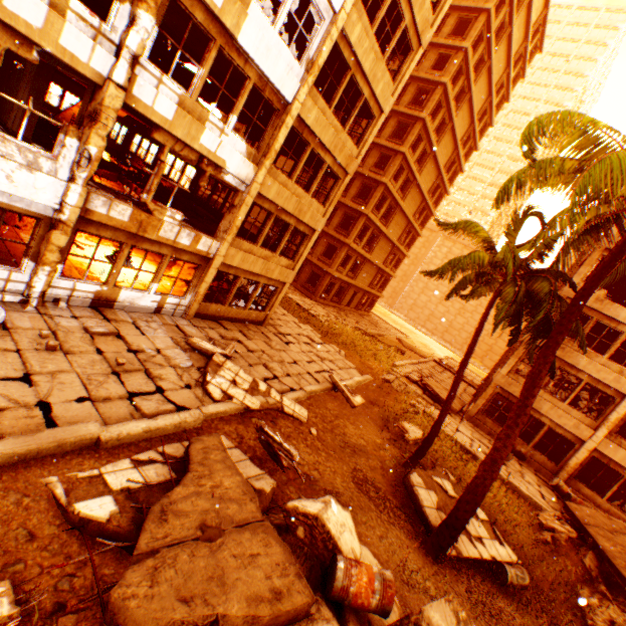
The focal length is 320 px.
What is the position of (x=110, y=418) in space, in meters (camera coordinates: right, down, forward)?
(-4.19, 2.18, 6.56)

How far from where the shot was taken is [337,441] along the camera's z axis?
34.7 feet

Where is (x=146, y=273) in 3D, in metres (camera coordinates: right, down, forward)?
(-7.29, -1.71, 13.97)

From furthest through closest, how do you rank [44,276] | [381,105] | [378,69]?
[381,105] → [378,69] → [44,276]

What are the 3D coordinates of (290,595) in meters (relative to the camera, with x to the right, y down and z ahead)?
(-0.27, 3.36, 3.79)

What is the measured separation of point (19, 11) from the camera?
19.2ft

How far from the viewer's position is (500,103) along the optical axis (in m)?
38.4

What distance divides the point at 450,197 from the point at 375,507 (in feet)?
255

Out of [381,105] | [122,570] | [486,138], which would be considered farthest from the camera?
[486,138]

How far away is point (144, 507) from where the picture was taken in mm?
4681

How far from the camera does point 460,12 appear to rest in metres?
27.4

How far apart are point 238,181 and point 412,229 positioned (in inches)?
1278

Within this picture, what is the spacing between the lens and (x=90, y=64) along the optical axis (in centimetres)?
691

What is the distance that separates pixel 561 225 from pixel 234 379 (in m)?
11.4

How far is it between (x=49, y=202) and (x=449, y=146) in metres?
37.3

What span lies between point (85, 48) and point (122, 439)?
8057 mm

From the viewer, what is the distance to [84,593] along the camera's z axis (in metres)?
3.81

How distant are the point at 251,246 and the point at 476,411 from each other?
16.1 metres

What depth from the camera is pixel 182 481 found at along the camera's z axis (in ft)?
17.1

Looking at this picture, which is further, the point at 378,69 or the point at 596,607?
the point at 378,69

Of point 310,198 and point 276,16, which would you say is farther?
point 310,198

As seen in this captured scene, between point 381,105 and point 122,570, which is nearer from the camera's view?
point 122,570

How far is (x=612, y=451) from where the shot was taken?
52.6 ft
